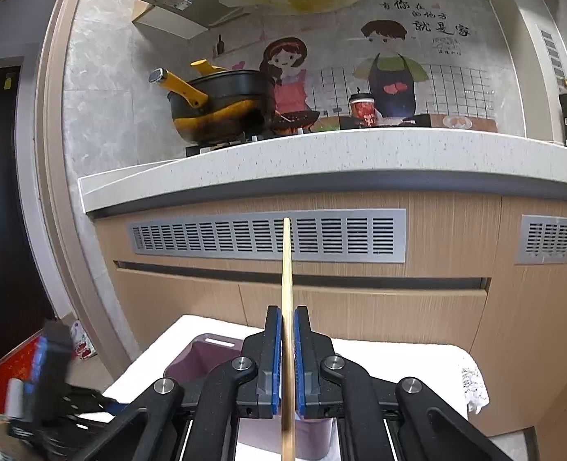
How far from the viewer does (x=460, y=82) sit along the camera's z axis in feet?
2.00

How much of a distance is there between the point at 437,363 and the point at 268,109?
0.70 metres

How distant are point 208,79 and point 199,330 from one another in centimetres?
57.4

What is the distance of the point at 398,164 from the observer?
0.923 ft

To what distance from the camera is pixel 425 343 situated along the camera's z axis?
35.2cm

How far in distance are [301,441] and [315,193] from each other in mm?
312

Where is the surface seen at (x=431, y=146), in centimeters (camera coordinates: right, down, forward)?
(17.9, -10.5, 25.8)

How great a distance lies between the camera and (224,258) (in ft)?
1.48

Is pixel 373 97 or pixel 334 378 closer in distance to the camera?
pixel 334 378

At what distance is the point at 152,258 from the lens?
53.0 centimetres

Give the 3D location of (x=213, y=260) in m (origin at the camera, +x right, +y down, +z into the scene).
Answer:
(-0.131, 0.054, 0.460)

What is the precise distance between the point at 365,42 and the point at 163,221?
0.88 meters

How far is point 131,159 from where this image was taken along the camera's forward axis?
731 mm

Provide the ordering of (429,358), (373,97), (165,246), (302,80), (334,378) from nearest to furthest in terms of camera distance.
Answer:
(334,378) < (429,358) < (165,246) < (373,97) < (302,80)

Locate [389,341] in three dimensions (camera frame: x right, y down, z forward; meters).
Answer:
(0.183, 0.189, 0.376)

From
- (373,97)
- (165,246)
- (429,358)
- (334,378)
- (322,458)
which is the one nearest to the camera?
(334,378)

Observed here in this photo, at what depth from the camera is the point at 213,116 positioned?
559mm

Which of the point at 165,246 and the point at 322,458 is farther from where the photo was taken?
the point at 165,246

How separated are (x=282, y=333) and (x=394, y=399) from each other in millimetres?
58

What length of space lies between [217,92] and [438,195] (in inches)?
20.46

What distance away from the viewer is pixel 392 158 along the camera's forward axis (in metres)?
0.28

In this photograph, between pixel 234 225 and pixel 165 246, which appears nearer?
pixel 234 225

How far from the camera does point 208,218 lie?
436 mm
